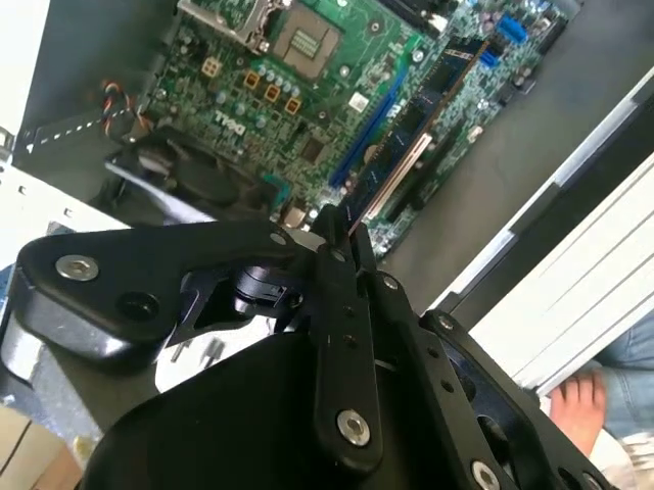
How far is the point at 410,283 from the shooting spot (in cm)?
33.2

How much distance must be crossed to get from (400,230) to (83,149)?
0.261 meters

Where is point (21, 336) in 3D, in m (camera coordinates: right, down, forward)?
(-0.051, 0.016, 0.068)

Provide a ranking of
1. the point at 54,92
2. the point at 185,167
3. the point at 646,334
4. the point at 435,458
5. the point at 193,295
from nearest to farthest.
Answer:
the point at 435,458, the point at 193,295, the point at 54,92, the point at 185,167, the point at 646,334

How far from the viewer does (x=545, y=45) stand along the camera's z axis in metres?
0.302

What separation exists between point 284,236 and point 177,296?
0.049 metres

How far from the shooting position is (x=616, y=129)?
184 millimetres

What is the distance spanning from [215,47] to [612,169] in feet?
0.910

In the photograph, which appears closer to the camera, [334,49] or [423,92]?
[423,92]

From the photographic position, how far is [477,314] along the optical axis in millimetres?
232

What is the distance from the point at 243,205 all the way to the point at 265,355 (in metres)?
0.194

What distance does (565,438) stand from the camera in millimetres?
88

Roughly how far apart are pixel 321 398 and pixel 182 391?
0.072 ft

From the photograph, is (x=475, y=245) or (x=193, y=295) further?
(x=475, y=245)

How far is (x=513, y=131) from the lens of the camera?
0.984 feet

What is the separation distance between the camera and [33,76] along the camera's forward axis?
186 mm

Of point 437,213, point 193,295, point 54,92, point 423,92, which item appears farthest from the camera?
point 437,213

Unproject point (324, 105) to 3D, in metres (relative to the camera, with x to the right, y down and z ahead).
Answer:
(-0.001, -0.113, 0.329)

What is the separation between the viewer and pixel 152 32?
0.287 m

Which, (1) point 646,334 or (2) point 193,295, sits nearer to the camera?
(2) point 193,295

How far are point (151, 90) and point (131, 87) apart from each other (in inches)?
1.02

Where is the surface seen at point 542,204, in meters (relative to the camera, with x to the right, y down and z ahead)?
(0.109, -0.020, 0.203)

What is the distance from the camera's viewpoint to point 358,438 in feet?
0.202
